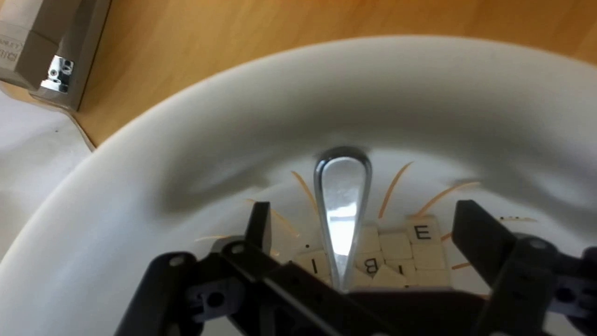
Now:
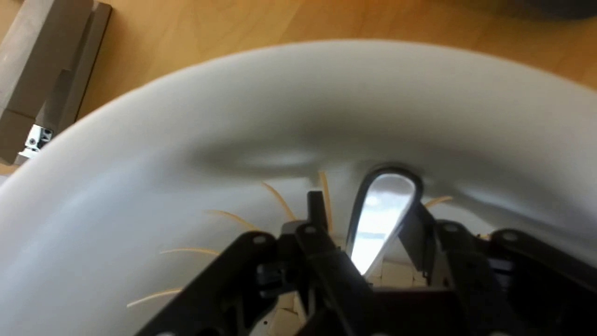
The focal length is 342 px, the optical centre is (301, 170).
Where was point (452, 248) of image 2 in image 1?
on the gripper
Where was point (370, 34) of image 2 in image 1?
out of view
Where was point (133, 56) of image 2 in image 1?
out of view
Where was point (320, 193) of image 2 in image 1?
moved
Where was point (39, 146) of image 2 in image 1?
[60, 79]
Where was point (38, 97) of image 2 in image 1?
[61, 24]
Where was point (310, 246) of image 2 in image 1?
on the gripper
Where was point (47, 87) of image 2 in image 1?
[69, 15]
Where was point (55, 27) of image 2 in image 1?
out of view
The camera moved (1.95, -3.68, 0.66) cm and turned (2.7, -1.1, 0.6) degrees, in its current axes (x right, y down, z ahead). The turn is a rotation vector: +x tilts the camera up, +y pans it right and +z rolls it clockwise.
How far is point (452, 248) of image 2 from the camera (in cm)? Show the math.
Same point in image 1: it moves with the camera, so can't triangulate
Depth by eye ≈ 11.0 cm
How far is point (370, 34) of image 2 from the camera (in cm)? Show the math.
Same point in image 1: out of view, so can't triangulate
Depth by eye ≈ 24.8 cm
